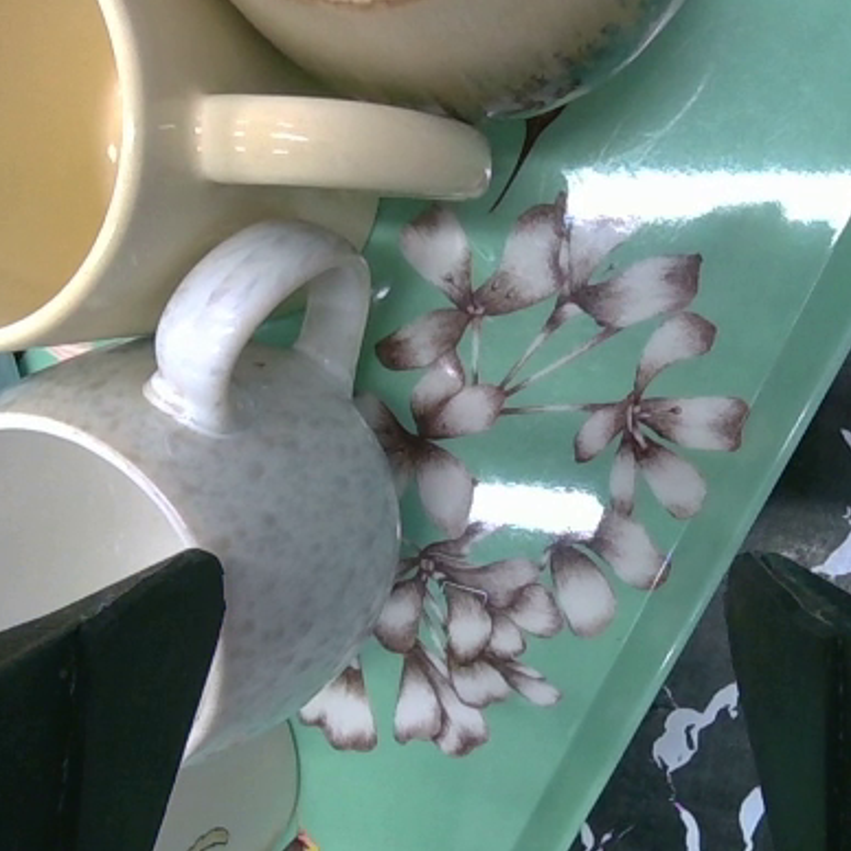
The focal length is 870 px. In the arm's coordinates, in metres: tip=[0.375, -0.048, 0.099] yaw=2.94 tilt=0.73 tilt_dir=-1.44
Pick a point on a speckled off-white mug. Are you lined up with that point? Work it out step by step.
Speckled off-white mug: pixel (139, 450)
Where the gripper would land, going straight down: (563, 474)
Error right in the picture ≈ -0.061 m
Error up in the picture ≈ 0.017 m
Picture right, in the arm's axes = (cos(yaw), sin(yaw)) = (cos(2.94), sin(2.94)) = (-0.980, 0.200)
Picture up, in the arm's axes = (-sin(yaw), cos(yaw)) = (-0.200, -0.980)
Move = error right · picture right + error up · picture up = -0.061 · (-0.980, 0.200) + 0.017 · (-0.200, -0.980) = (0.056, -0.029) m
Target = tip + move = (0.375, -0.048) + (0.056, -0.029) = (0.431, -0.077) m
Length of the move = √(0.056² + (-0.029)²) = 0.063 m
Lined up (within 0.02 m)? 0.063 ≥ 0.02, so no
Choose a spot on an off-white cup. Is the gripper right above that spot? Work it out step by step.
Off-white cup: pixel (51, 115)
Where the gripper would land, going straight down: (563, 474)
Error right in the picture ≈ -0.120 m
Error up in the picture ≈ 0.087 m
Picture right, in the arm's axes = (cos(yaw), sin(yaw)) = (cos(2.94), sin(2.94)) = (-0.980, 0.200)
Picture up, in the arm's axes = (-sin(yaw), cos(yaw)) = (-0.200, -0.980)
Move = error right · picture right + error up · picture up = -0.120 · (-0.980, 0.200) + 0.087 · (-0.200, -0.980) = (0.100, -0.109) m
Target = tip + move = (0.375, -0.048) + (0.100, -0.109) = (0.475, -0.157) m
Length of the move = √(0.100² + (-0.109)²) = 0.148 m
Lined up (within 0.02 m)? 0.148 ≥ 0.02, so no
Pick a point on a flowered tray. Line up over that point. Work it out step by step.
Flowered tray: pixel (613, 341)
Where the gripper would land, going straight down: (563, 474)
Error right in the picture ≈ 0.011 m
Error up in the picture ≈ 0.035 m
Picture right, in the arm's axes = (cos(yaw), sin(yaw)) = (cos(2.94), sin(2.94)) = (-0.980, 0.200)
Picture up, in the arm's axes = (-sin(yaw), cos(yaw)) = (-0.200, -0.980)
Move = error right · picture right + error up · picture up = 0.011 · (-0.980, 0.200) + 0.035 · (-0.200, -0.980) = (-0.018, -0.032) m
Target = tip + move = (0.375, -0.048) + (-0.018, -0.032) = (0.357, -0.080) m
Length of the move = √((-0.018)² + (-0.032)²) = 0.037 m
Lined up before moving (within 0.02 m)? 0.037 ≥ 0.02, so no
